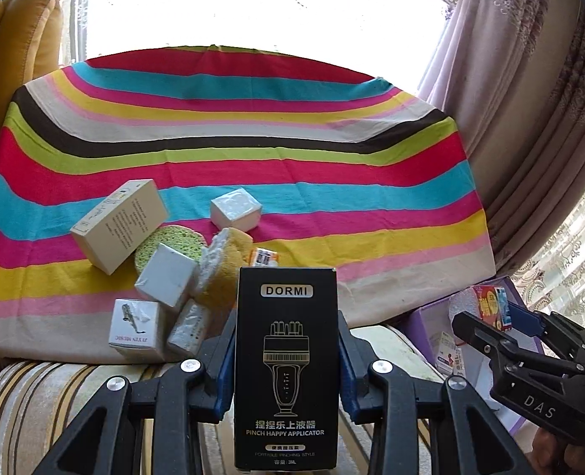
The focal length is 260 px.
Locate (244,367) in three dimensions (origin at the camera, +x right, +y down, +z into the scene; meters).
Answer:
(-0.017, 0.046, 0.083)

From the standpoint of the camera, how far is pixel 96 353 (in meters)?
0.166

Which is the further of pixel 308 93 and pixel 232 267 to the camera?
pixel 308 93

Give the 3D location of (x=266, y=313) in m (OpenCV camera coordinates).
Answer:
(-0.010, 0.028, 0.092)

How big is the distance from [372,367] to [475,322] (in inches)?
4.08

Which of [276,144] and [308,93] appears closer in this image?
[276,144]

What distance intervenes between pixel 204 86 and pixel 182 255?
0.490 meters

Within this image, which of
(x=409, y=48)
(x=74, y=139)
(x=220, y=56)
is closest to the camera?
(x=74, y=139)

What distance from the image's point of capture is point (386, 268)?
0.314 meters

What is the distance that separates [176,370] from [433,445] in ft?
0.288

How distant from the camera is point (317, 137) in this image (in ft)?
1.699

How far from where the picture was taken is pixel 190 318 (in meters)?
0.192

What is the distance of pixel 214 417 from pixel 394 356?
167mm

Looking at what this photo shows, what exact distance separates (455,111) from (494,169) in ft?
1.625

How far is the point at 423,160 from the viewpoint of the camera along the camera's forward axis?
486 millimetres

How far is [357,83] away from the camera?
0.626 m

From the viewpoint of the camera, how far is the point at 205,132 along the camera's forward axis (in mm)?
439

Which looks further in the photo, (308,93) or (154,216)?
(308,93)

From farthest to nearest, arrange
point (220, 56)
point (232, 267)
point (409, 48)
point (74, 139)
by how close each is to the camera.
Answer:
point (409, 48) > point (220, 56) > point (74, 139) > point (232, 267)

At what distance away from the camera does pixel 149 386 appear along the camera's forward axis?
2.57 inches

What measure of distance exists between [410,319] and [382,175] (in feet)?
0.981

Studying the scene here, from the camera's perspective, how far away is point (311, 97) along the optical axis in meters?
0.601

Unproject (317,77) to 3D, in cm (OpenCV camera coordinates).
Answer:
(7.0, -42.3, 59.0)
